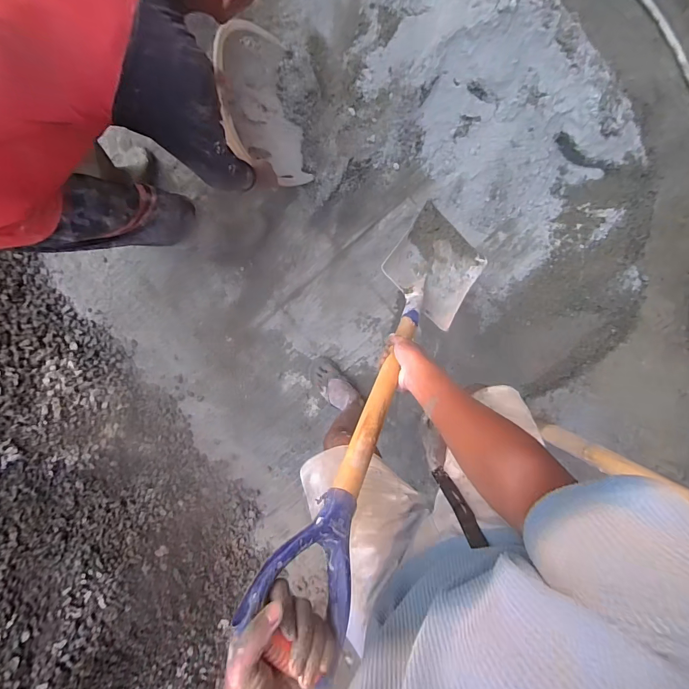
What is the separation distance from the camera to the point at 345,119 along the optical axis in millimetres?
1240

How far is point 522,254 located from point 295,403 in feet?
3.17

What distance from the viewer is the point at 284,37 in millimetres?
1228

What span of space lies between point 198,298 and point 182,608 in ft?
3.47

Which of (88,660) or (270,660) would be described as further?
(88,660)

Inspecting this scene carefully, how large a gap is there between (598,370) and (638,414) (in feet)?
0.69

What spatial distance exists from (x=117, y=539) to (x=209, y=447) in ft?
1.26

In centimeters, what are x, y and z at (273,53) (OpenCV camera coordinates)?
(-22.9, -94.3, 122.0)

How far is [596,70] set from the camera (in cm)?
101.2

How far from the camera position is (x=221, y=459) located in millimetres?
1371

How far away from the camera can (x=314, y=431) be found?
1.37m

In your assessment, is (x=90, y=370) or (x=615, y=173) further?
(x=90, y=370)

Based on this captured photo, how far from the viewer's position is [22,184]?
588mm

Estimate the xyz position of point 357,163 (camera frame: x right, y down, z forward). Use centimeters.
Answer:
(4.6, -61.0, 126.1)

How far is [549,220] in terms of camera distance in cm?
127.0

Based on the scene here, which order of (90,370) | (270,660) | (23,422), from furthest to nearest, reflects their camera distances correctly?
(90,370) > (23,422) > (270,660)

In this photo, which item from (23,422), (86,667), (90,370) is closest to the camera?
(86,667)

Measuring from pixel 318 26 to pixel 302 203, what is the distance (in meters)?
0.57

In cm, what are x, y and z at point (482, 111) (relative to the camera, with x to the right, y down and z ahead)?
(43.9, -73.7, 117.0)

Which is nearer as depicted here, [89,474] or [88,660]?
[88,660]

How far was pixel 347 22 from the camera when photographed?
1.23 meters

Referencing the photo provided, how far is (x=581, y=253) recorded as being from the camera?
4.092ft

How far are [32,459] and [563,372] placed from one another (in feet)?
5.84
